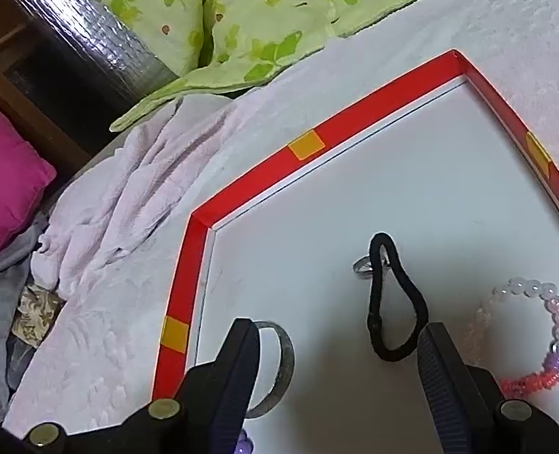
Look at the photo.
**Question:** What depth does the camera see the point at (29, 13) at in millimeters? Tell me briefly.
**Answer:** About 842 mm.

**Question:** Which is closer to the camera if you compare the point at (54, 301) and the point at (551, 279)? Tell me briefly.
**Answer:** The point at (551, 279) is the nearer one.

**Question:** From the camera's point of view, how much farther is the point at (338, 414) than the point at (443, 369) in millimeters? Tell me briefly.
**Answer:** Around 101 mm deeper.

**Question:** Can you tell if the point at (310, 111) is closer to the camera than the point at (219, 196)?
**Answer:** No.

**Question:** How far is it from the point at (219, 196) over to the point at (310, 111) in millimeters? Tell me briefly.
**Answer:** I get 137 mm.

